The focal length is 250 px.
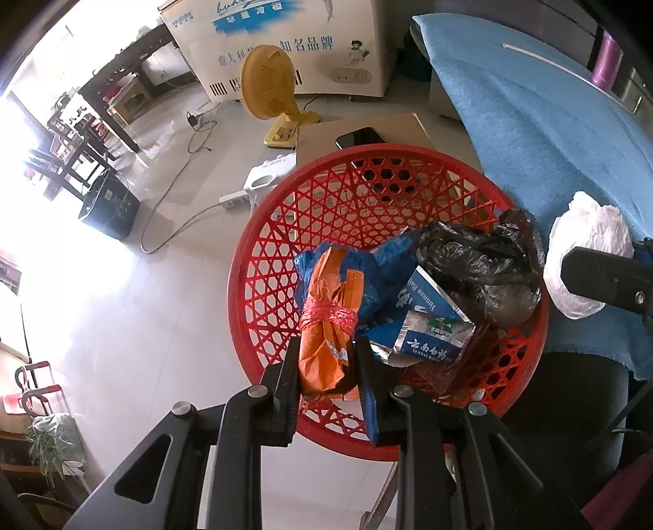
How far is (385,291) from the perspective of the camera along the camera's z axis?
0.665 feet

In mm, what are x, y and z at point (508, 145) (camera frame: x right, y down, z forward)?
(152, -112, 145)

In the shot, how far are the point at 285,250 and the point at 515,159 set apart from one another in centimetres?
22.4

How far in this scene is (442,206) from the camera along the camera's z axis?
0.719 ft

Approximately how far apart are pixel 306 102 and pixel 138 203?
3.470ft

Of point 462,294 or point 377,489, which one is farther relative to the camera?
point 377,489

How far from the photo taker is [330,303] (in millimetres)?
117

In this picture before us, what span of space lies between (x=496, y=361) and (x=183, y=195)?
1.268 metres

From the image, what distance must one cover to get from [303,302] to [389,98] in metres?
1.227

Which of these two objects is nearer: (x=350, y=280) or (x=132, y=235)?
(x=350, y=280)

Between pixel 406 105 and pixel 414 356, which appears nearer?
pixel 414 356

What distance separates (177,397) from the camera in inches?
28.92

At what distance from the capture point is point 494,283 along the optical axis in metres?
0.129

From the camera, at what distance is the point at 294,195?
0.208 meters

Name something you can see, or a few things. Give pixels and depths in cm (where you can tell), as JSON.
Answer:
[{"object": "red basket", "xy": [261, 244], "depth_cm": 20.0}, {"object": "black bag", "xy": [478, 257], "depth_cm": 14.0}, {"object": "blue-and-white carton", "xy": [433, 326], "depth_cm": 16.7}, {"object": "blue bag", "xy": [384, 265]}]

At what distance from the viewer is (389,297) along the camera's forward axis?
20.7 cm

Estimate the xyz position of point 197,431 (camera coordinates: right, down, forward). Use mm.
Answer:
(-42, 49, 62)

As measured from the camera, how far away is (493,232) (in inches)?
5.50
